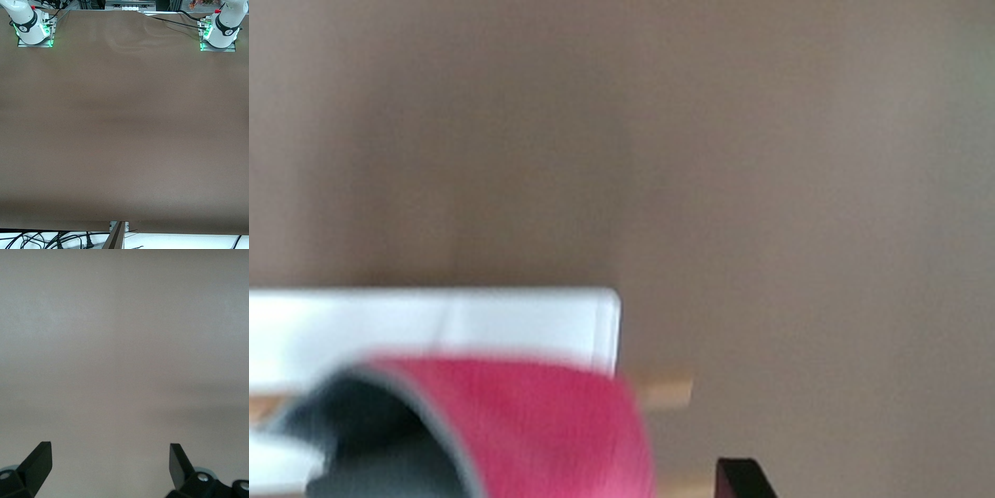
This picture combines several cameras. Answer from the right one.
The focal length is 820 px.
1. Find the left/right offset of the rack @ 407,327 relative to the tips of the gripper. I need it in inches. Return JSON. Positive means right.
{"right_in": -2.2}
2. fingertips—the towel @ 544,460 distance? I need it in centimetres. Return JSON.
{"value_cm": 12.3}
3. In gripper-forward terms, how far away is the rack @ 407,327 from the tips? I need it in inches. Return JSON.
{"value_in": 10.9}
